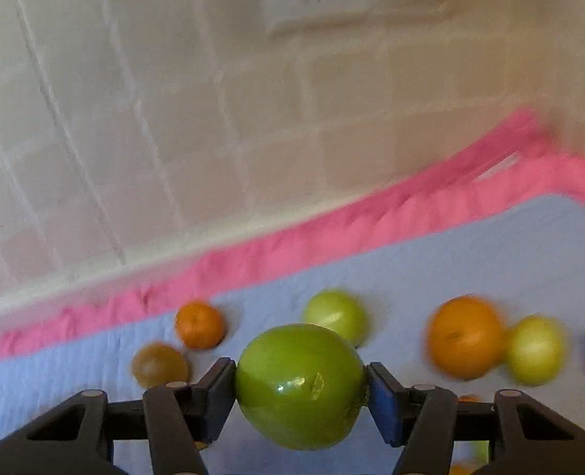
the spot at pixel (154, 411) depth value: 7.8 cm
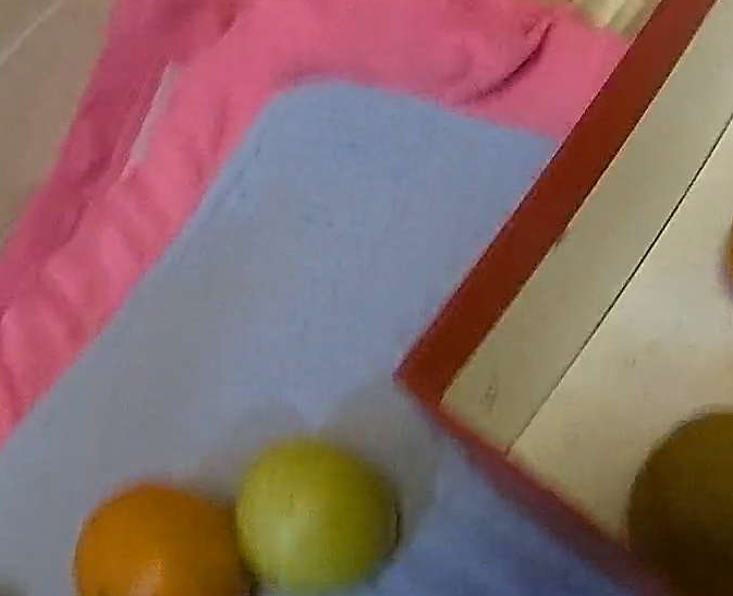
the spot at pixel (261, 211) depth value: 34.7 cm
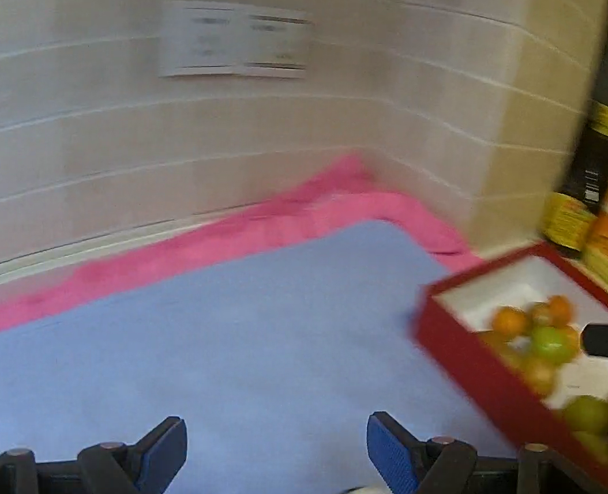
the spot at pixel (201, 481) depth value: 25.8 cm
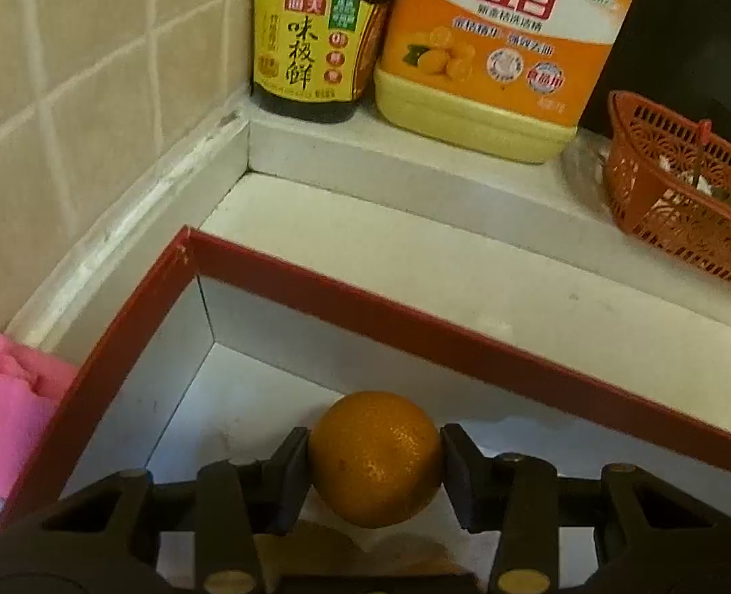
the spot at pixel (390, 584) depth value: 6.0 cm
